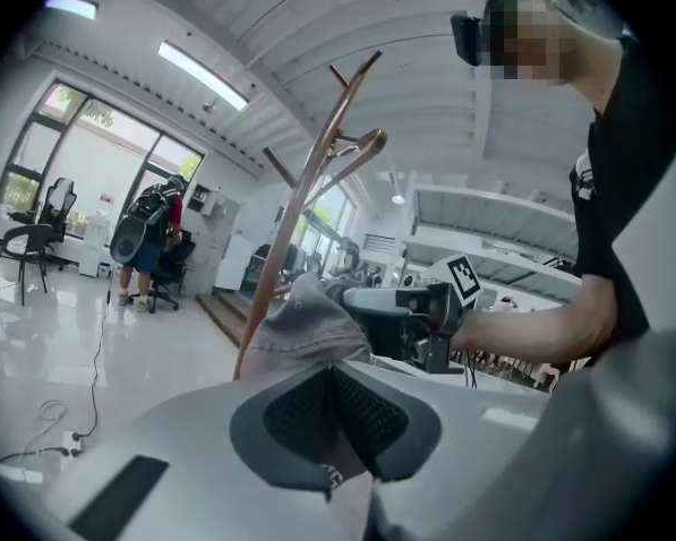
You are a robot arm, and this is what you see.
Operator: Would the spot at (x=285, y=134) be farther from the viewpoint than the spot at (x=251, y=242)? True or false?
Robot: False
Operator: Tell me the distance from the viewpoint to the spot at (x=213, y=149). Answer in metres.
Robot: 2.34m
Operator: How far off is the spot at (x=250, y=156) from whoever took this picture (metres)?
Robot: 2.88m
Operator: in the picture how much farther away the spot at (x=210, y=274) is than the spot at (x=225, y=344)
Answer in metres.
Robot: 0.99m
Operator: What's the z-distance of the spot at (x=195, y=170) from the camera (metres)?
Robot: 2.32m
